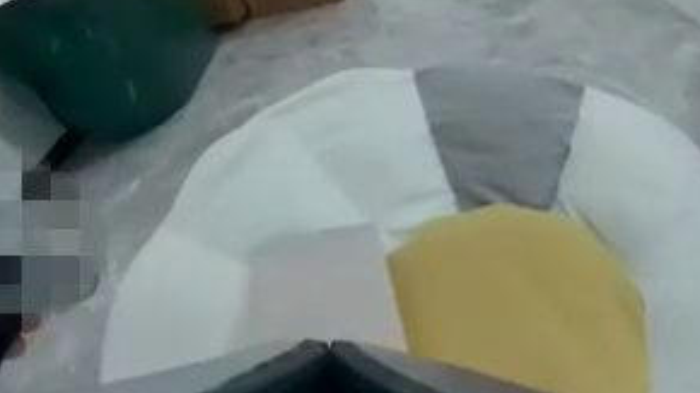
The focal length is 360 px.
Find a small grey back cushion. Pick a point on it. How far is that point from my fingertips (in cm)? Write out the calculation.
Where the fingertips would meet: pixel (306, 340), depth ≈ 10.7 cm
Small grey back cushion: pixel (500, 143), depth ≈ 50.1 cm
Ahead = object depth − fingertip depth = 50.1 − 10.7 = 39.4 cm
Right of the fingertips ≈ 25.6 cm
Down from the fingertips ≈ -9.0 cm
Distance = √(ahead² + right² + down²) = √(39.4² + 25.6² + (-9.0)²) = 47.8 cm
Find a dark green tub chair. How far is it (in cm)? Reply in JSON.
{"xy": [102, 56], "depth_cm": 111.0}
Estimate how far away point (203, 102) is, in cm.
143.3
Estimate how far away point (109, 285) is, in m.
0.849
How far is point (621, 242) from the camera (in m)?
0.344
